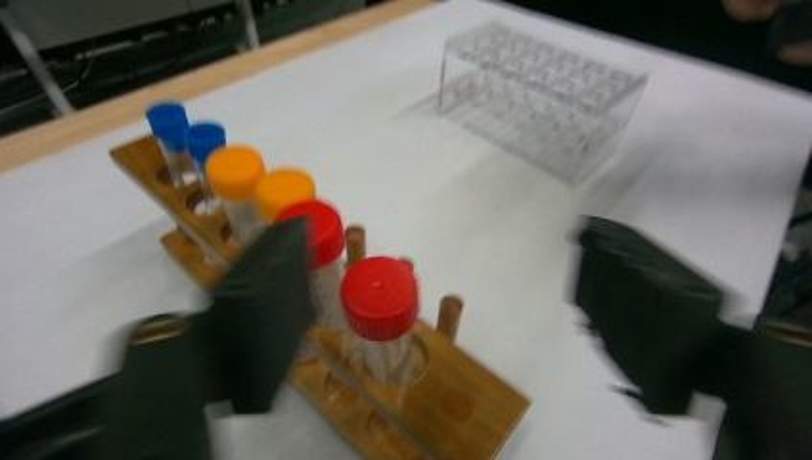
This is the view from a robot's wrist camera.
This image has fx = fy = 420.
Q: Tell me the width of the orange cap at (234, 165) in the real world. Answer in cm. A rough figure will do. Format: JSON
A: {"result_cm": 2}
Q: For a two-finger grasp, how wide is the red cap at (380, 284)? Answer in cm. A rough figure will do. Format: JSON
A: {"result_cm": 2}
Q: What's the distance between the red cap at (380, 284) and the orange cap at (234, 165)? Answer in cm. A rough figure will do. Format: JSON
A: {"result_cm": 8}
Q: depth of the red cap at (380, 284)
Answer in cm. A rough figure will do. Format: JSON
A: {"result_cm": 11}
